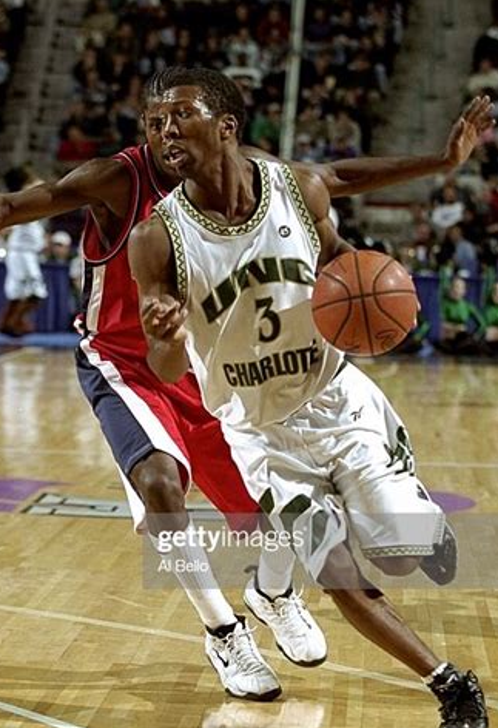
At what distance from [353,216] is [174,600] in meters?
14.1

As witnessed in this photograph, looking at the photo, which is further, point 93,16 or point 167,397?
point 93,16

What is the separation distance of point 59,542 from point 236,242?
2972 mm

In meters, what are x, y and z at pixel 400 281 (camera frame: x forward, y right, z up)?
(4.37, 0.40, 0.22)

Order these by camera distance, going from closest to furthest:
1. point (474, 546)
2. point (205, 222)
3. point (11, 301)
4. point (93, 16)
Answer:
point (205, 222) → point (474, 546) → point (11, 301) → point (93, 16)

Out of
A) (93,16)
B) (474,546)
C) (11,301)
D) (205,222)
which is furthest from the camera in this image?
(93,16)

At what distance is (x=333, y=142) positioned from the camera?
20.0 meters

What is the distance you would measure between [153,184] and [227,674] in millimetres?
1473

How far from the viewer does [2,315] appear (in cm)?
1870

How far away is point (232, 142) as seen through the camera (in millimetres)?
4504

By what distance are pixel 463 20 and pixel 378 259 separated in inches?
728

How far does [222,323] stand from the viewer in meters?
4.47

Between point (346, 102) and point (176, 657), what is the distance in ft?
51.6

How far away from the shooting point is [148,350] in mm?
4577

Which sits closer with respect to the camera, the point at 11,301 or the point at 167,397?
the point at 167,397

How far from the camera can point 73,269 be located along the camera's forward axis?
59.5 ft

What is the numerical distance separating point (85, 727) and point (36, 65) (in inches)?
736

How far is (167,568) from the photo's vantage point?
5530mm

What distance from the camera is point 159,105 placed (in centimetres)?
446

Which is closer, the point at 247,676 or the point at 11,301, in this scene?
the point at 247,676

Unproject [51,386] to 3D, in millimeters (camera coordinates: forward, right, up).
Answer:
(13617, -1644, -186)

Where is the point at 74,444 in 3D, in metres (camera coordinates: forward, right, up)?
(10.19, -1.09, -0.50)

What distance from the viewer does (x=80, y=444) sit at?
10.2 meters
